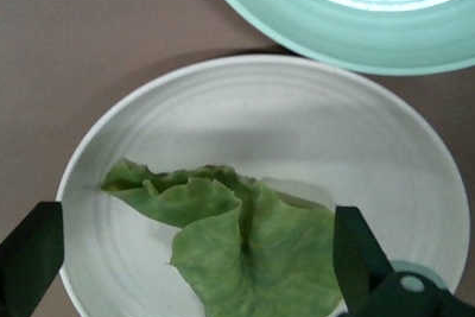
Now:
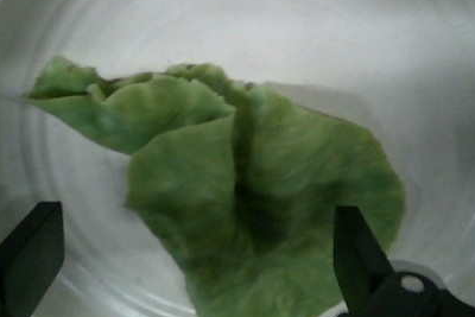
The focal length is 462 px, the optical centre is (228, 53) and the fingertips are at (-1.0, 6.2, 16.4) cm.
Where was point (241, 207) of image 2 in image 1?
[245, 261]
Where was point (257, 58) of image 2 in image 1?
[257, 162]
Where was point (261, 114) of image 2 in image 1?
[259, 202]
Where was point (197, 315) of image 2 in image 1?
out of view
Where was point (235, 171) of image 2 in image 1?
[241, 238]
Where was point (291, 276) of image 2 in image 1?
[278, 308]
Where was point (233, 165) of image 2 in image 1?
[239, 234]
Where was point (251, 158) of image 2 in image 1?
[251, 230]
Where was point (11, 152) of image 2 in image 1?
[88, 220]
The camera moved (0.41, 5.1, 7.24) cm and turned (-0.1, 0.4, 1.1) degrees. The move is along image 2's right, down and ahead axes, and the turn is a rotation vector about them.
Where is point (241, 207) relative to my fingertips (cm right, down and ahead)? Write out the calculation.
Match in image 1: (245, 261)
Lens distortion: small
Without the rotation = (245, 261) rotated by (0.1, -0.4, -1.1) degrees = (246, 260)
Disparity in y = 260 - 207 = 53 px
Pixels from centre = 260 - 53 = 207 px
Depth = (focal length * move down - pixels from centre * move ahead) / disparity = (462 * 5.1 - 207 * 7.24) / 53 = (2356.2 - 1498.68) / 53 = 857.52 / 53 = 16.2 cm
Right of the camera = (x - centre x) * depth / focal length = (241 - 228) * 16.2 / 462 = 0.5 cm
Down from the camera = (y - centre y) * depth / focal length = (207 - 53) * 16.2 / 462 = 5.4 cm
From the fingertips = (right, down, depth) - fingertips = (0.5, 5.4, 16.2) - (-1.0, 6.2, 16.4) = (1.5, -0.8, -0.2) cm
Between the fingers? yes
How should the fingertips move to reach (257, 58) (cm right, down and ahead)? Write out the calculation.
Match in image 1: (257, 162)
Lens distortion: small
Without the rotation = (257, 162) rotated by (0.1, -0.4, -1.1) degrees = (256, 161)
Disparity in y = 161 - 58 = 103 px
Pixels from centre = 161 - 53 = 108 px
Depth = (focal length * move down - pixels from centre * move ahead) / disparity = (462 * 5.1 - 108 * 7.24) / 103 = (2356.2 - 781.92) / 103 = 1574.28 / 103 = 15.3 cm
Right of the camera = (x - centre x) * depth / focal length = (257 - 228) * 15.3 / 462 = 1.0 cm
Down from the camera = (y - centre y) * depth / focal length = (58 - 53) * 15.3 / 462 = 0.2 cm
From the fingertips = (right, down, depth) - fingertips = (1.0, 0.2, 15.3) - (-1.0, 6.2, 16.4) = (2.0, -6.0, -1.1) cm
Between the fingers? no
